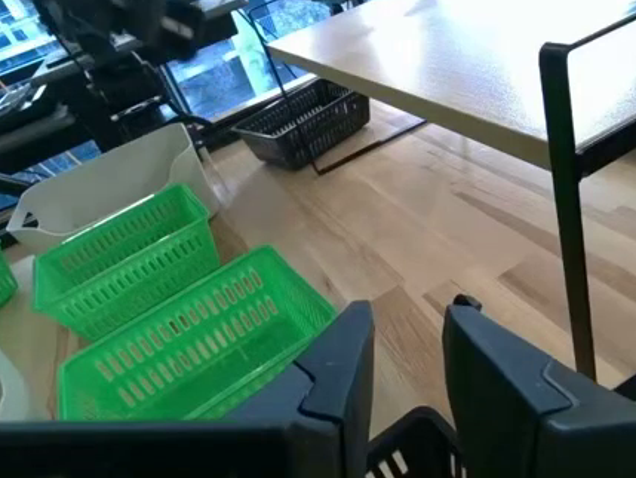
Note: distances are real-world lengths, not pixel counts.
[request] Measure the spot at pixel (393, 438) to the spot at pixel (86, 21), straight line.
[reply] 489 mm
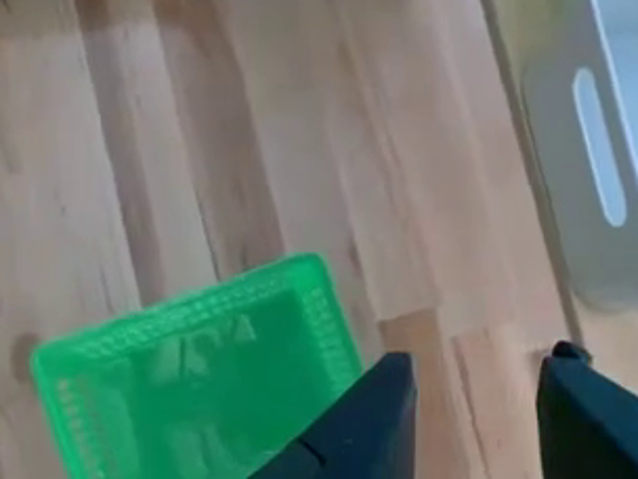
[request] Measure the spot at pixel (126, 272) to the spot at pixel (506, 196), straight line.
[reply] 246 mm
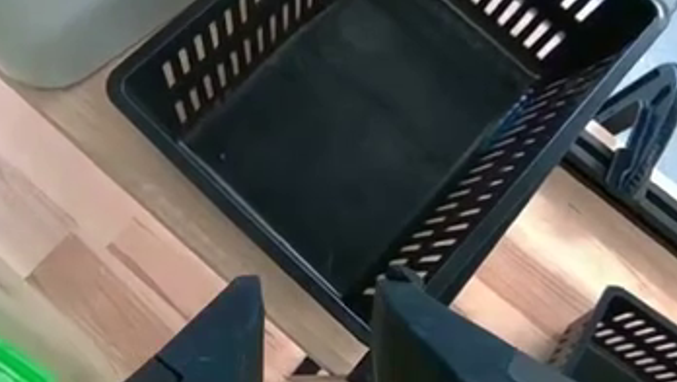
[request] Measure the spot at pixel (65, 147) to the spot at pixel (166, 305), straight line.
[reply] 117 mm
